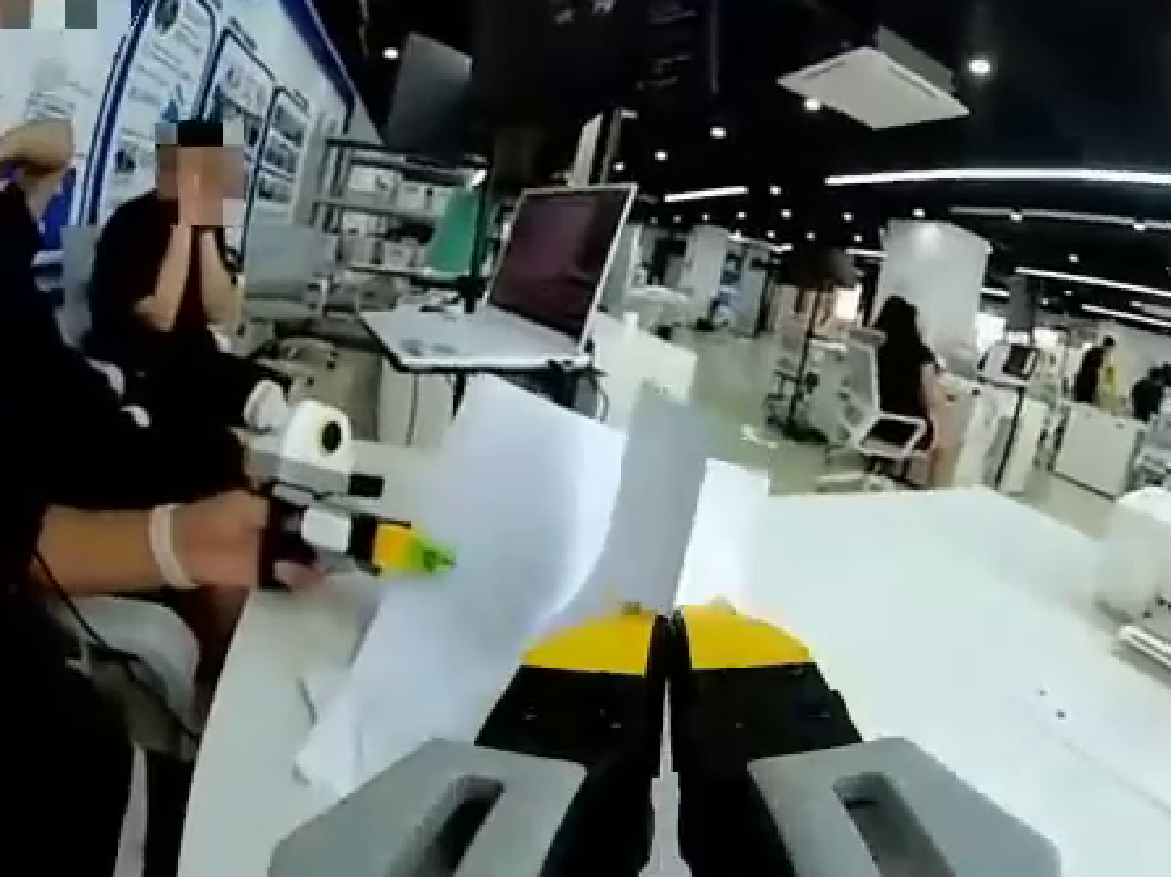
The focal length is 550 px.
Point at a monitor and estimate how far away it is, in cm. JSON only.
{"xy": [561, 247], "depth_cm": 82.6}
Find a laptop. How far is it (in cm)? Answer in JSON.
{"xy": [533, 320], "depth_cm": 84.0}
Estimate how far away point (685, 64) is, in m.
0.62
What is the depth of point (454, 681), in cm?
29.4
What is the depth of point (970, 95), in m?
3.08
